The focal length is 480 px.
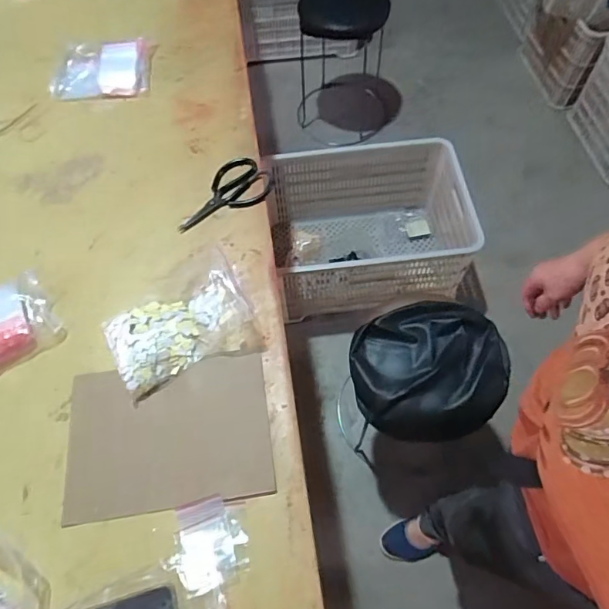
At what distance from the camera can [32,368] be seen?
719 millimetres

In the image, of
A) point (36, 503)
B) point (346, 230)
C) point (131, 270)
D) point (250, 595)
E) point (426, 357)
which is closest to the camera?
point (250, 595)

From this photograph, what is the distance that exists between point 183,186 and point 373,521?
983 mm

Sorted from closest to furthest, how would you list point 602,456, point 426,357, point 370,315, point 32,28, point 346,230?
point 602,456 < point 426,357 < point 32,28 < point 370,315 < point 346,230

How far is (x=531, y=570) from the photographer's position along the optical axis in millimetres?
611

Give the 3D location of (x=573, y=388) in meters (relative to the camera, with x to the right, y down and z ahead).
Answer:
(0.193, 0.060, 0.343)

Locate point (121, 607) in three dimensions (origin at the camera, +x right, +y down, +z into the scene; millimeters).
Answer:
(-216, 357, 565)

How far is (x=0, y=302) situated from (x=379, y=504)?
1033mm

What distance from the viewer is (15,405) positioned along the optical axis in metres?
0.69

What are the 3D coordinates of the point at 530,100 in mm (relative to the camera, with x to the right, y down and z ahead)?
(929, -837, 1968)

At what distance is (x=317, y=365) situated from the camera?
4.932 feet

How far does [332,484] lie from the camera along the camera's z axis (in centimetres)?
134.1

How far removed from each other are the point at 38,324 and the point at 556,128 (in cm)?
195.1

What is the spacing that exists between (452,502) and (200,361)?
69.5 centimetres

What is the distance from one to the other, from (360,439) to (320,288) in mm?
458

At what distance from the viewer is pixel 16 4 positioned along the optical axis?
3.859 feet

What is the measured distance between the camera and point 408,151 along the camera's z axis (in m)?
1.50

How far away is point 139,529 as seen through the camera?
2.015 feet

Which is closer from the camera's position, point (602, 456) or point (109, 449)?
point (602, 456)

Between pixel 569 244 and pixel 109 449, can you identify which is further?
pixel 569 244

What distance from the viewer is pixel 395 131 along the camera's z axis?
6.246 ft

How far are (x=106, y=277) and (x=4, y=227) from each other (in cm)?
23.0

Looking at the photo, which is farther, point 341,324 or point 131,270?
point 341,324
